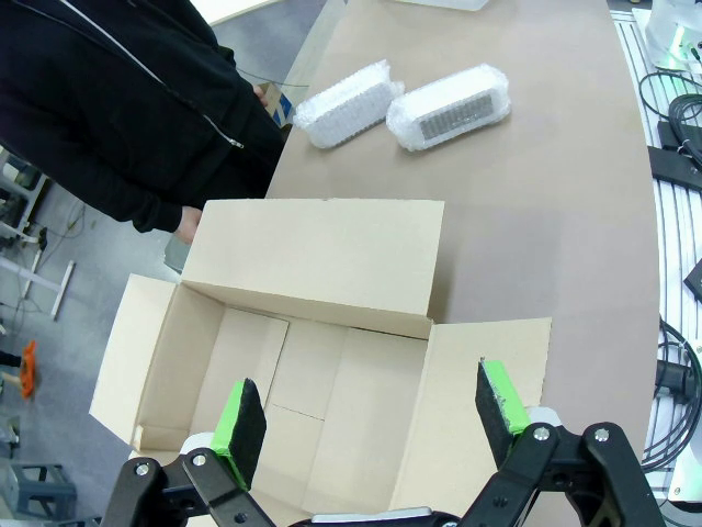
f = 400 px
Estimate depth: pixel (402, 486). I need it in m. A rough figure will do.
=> ~0.31 m
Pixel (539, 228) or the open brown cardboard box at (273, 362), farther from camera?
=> The open brown cardboard box at (273, 362)
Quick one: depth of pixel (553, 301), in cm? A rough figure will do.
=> ~42 cm
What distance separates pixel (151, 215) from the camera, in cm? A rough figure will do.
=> ~76 cm
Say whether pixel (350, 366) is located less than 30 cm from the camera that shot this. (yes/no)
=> No
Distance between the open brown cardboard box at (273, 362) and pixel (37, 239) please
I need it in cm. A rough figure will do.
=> ~414 cm
